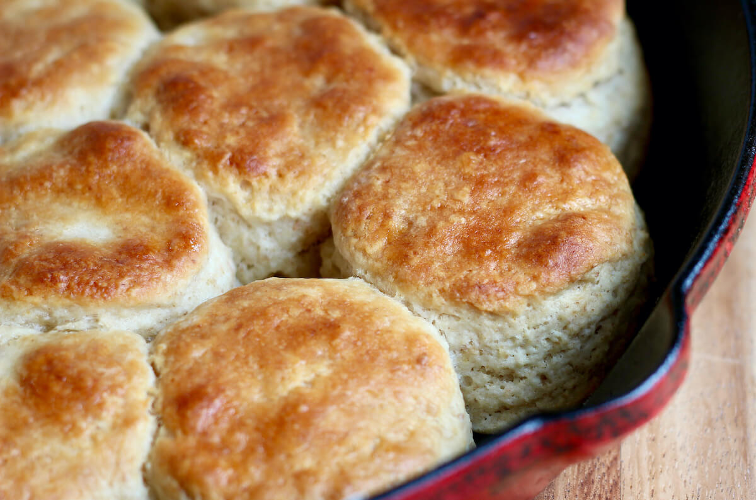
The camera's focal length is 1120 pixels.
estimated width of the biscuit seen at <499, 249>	7.0 centimetres
